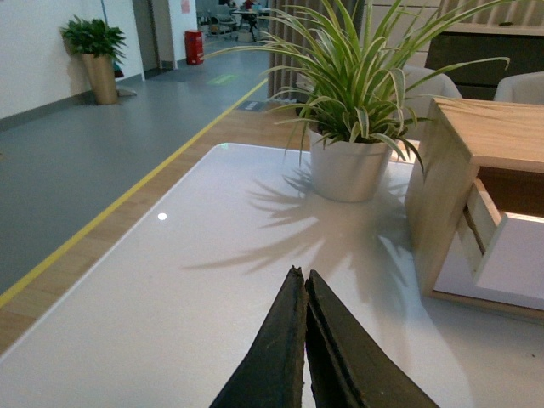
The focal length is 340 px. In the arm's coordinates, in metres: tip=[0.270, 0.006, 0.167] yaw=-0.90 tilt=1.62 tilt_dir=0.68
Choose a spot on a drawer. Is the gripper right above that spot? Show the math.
Drawer: at (510, 256)
Going straight down, the gripper lands: below the image
Offset right in the image ≈ 0.201 m
Offset up in the image ≈ 0.160 m
Image right, in the arm's axes = (cos(yaw), sin(yaw)) = (cos(-0.90), sin(-0.90)) = (0.622, -0.783)
Image up, in the arm's axes = (-sin(yaw), cos(yaw)) = (0.783, 0.622)
Move = offset right * image right + offset up * image up = 0.201 * (0.622, -0.783) + 0.160 * (0.783, 0.622) = (0.250, -0.058) m
Goal = tip + move = (0.270, 0.006) + (0.250, -0.058) = (0.520, -0.052) m
Length of the move = sqrt(0.250^2 + (-0.058)^2) = 0.257 m
Lined up (within 0.02 m)? 0.257 >= 0.02, so no
